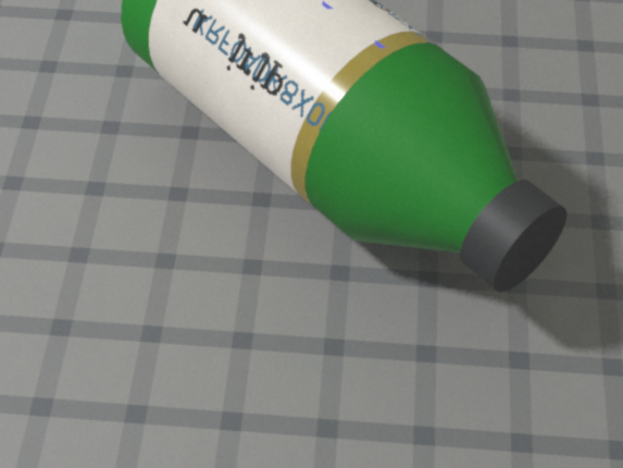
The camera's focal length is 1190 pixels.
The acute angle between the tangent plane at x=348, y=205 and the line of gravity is 6°.
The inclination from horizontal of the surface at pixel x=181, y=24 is 59°.
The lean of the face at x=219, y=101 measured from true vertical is 5°.
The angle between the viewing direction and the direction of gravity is 38°.
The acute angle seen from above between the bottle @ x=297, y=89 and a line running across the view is 48°.
